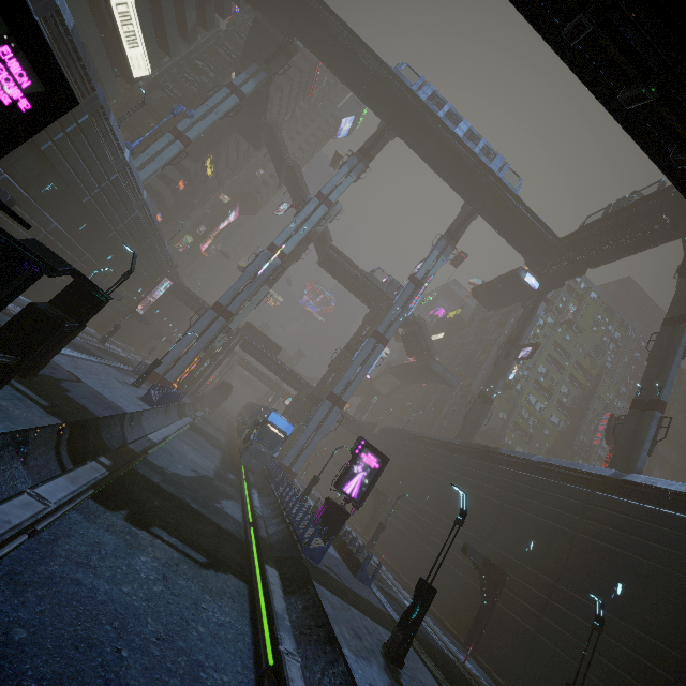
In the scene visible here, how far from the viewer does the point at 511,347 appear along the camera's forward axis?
4547 centimetres

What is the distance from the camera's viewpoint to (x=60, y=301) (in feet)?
35.0

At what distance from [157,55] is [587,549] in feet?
191

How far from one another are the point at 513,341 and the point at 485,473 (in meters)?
22.2

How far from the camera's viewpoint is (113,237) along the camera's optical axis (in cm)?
3244

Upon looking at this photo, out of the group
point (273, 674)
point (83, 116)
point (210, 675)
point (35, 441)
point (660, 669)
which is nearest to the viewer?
point (210, 675)

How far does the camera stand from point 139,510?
1137 cm

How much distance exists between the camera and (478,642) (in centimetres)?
2105

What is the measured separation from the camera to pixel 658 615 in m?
15.8

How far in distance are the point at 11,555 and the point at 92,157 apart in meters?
27.1

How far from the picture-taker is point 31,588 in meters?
6.10

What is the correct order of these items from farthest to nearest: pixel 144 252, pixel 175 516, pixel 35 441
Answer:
1. pixel 144 252
2. pixel 175 516
3. pixel 35 441

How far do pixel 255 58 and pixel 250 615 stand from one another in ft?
192

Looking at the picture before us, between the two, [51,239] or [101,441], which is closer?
[101,441]

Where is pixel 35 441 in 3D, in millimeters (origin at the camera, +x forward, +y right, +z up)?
(9188, -8226, -2627)

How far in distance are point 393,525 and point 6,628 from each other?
35.1m

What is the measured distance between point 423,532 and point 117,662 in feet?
99.1

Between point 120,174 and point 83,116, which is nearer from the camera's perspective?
point 83,116

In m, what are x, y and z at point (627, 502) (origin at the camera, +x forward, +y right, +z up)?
(19.69, 16.33, -9.14)

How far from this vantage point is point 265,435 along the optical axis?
30938 mm

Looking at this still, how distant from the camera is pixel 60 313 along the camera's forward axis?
413 inches

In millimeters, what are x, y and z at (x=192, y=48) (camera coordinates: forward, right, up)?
(51406, -22571, 44097)

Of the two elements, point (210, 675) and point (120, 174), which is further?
point (120, 174)
